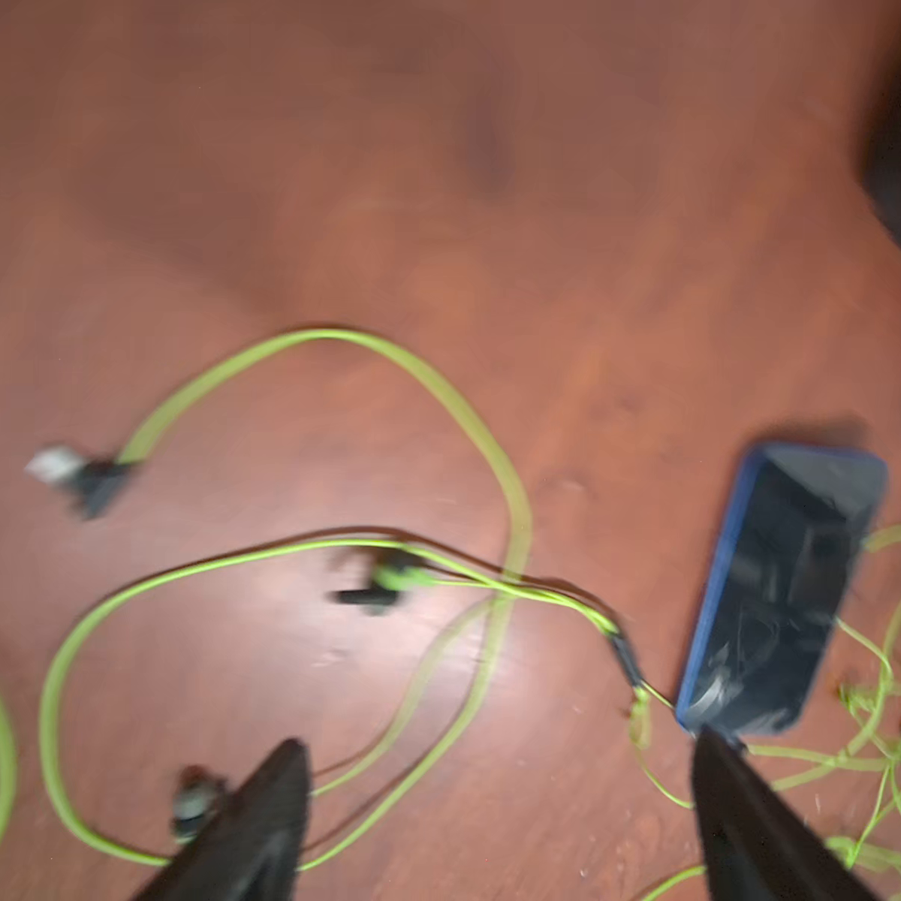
How far laterally do the gripper fingers have to travel to be aligned with the blue-edged phone at (808,495)?
Something like 142 mm to the right.
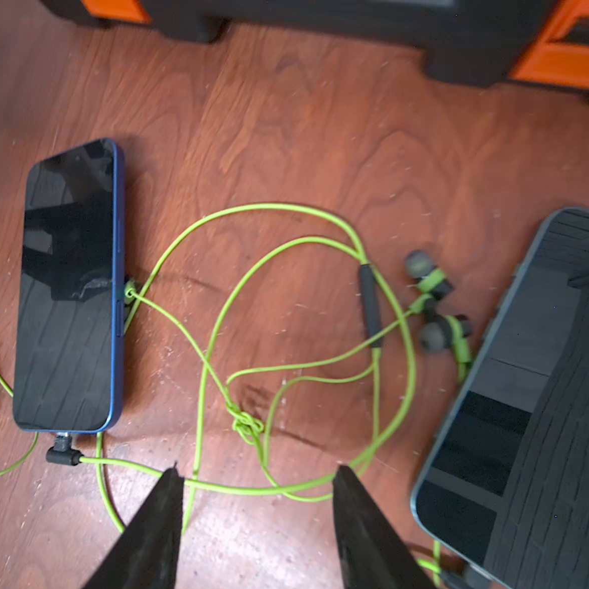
How far laterally do the gripper fingers have to travel to be aligned with the black phone at (562,425)?
Something like 121 mm to the right.
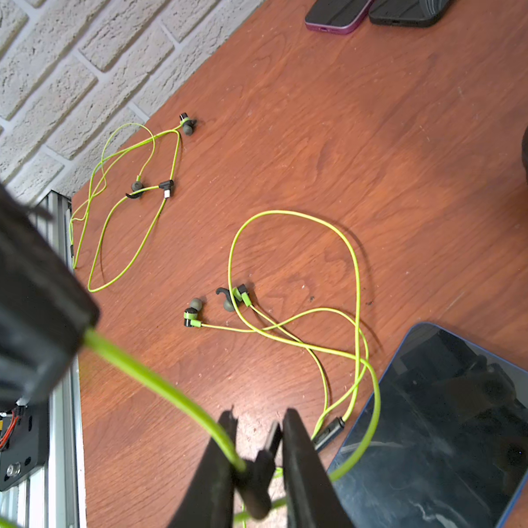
How far laterally do the gripper fingers have to travel to be aligned with the blue-edged phone at (470,413)?
Something like 104 mm to the right.
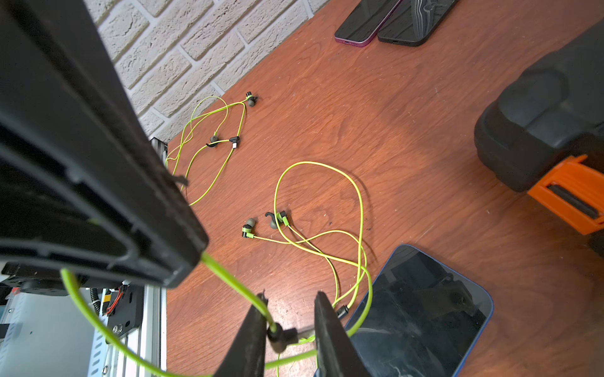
How far laterally do the gripper fingers have to travel to be aligned with the black phone at (416,17)?
Something like 160 mm to the right.
